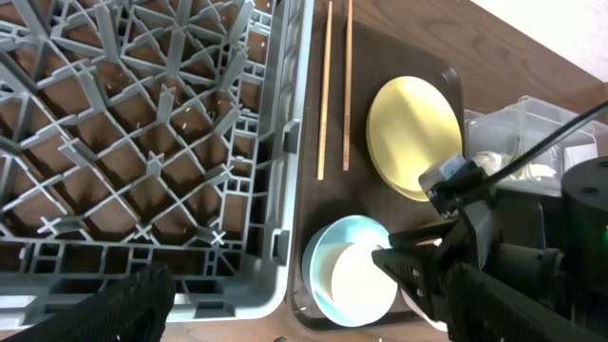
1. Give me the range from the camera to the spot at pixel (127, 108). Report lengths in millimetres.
Roughly 300 millimetres
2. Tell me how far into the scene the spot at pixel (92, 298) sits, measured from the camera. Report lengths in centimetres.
Roughly 6.8 centimetres
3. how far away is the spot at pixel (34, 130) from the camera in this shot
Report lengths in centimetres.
Roughly 26.3 centimetres
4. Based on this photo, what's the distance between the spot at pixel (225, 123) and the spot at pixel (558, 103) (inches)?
Roughly 31.1 inches
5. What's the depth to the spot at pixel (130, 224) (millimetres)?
Roughly 286 millimetres
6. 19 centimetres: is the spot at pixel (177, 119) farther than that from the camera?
Yes
